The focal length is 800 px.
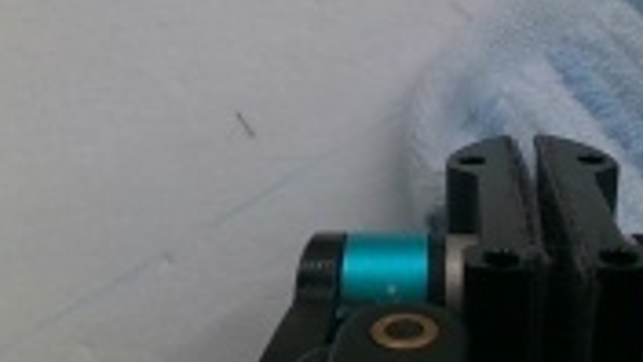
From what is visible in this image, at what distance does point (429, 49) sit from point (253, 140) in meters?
0.033

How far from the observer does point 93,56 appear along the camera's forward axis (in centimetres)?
13.3

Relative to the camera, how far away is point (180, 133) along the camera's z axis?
0.125 m

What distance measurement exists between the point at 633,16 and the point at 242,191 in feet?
0.222

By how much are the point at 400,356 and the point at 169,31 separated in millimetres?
85

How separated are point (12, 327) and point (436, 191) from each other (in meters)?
0.058

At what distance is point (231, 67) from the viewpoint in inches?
5.17

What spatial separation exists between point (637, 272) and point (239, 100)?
0.074 m

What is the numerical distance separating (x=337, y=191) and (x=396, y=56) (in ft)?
0.091

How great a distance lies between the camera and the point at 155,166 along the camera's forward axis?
122mm

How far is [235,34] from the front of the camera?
0.135m

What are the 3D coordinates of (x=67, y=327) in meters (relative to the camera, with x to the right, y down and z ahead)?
(-0.032, 0.019, 0.110)

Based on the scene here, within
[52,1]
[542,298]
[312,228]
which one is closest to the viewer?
[542,298]

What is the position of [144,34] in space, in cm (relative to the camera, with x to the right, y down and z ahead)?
(-2.8, -2.4, 13.5)

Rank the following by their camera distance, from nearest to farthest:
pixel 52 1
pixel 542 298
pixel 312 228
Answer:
pixel 542 298, pixel 312 228, pixel 52 1

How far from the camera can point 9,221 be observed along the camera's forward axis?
11.8 centimetres

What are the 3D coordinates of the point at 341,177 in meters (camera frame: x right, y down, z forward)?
(0.003, -0.001, 0.120)

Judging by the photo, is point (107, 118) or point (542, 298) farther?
point (107, 118)

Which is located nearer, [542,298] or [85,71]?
[542,298]

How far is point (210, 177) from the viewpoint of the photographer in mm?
121

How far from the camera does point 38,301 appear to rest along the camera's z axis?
112 millimetres

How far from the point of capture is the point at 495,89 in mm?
113
